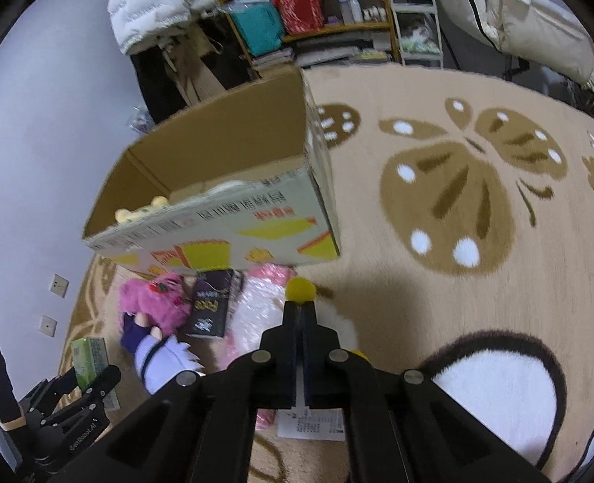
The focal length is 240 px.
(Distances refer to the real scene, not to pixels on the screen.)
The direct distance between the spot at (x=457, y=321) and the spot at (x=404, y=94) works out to 33.9 cm.
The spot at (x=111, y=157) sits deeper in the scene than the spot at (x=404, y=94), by 58.1 cm.
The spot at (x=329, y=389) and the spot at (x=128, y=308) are 22.9 cm apart.
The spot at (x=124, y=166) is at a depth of 24.0 cm.
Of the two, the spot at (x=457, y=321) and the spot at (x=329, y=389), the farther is the spot at (x=457, y=321).
